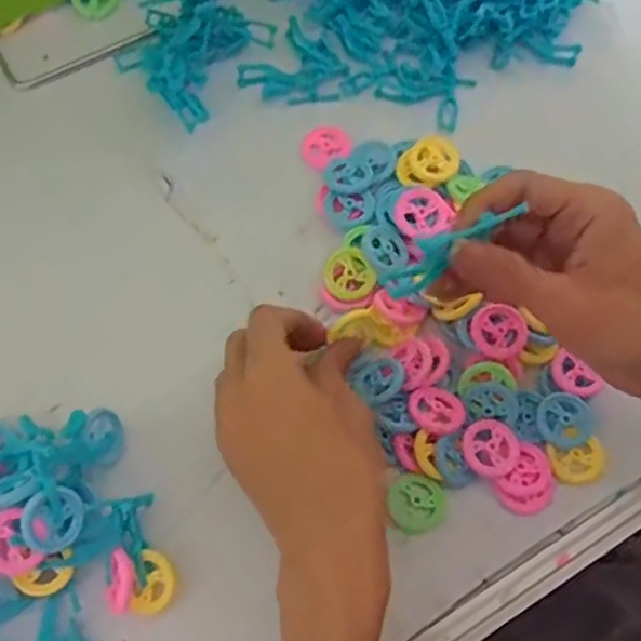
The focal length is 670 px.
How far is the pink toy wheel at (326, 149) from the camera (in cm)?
41.6
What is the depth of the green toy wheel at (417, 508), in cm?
34.1
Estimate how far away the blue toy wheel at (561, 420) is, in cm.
35.4
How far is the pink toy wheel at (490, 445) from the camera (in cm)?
34.5
